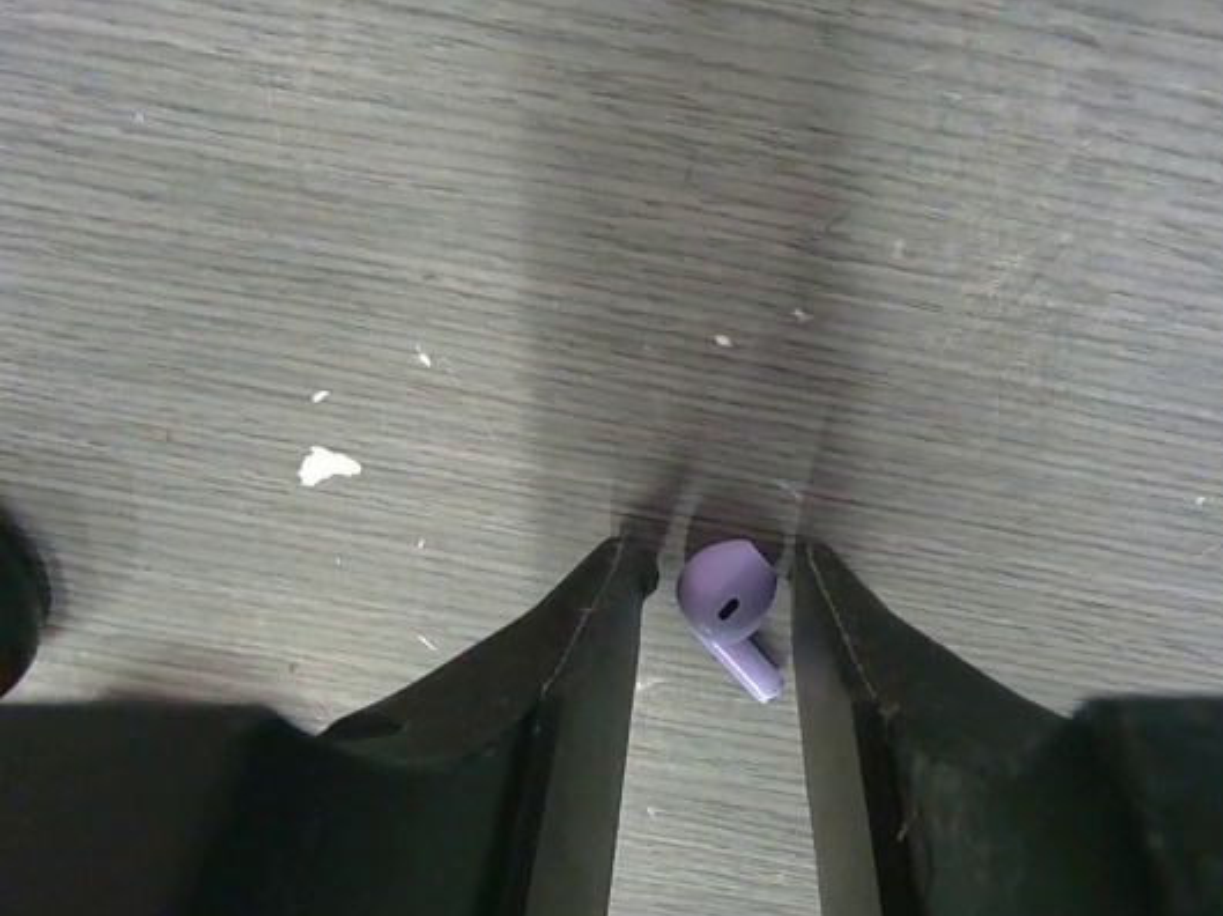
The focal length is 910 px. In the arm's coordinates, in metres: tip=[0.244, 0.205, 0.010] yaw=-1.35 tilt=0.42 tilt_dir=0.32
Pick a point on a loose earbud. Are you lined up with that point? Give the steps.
Loose earbud: pixel (729, 602)
Spot straight below the gripper: (714, 561)
Gap right in the image: about 0.003 m
Gap up in the image: about -0.005 m
Image right, in the arm's axes = (cos(yaw), sin(yaw)) = (cos(-1.35), sin(-1.35)) = (0.219, -0.976)
Image up, in the arm's axes = (-sin(yaw), cos(yaw)) = (0.976, 0.219)
Move = gap right * image right + gap up * image up = 0.003 * (0.219, -0.976) + (-0.005) * (0.976, 0.219) = (-0.004, -0.004) m
Goal = tip + move = (0.244, 0.205) + (-0.004, -0.004) = (0.240, 0.201) m
Length of the move = sqrt((-0.004)^2 + (-0.004)^2) = 0.006 m
Lined up (within 0.02 m)? 0.006 < 0.02, so yes
